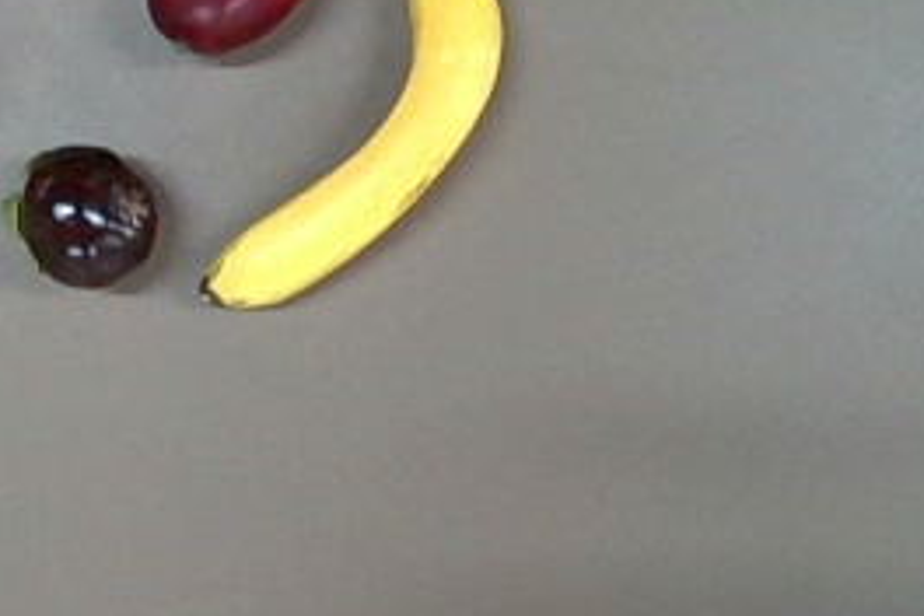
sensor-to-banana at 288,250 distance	578 mm
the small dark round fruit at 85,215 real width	54 mm
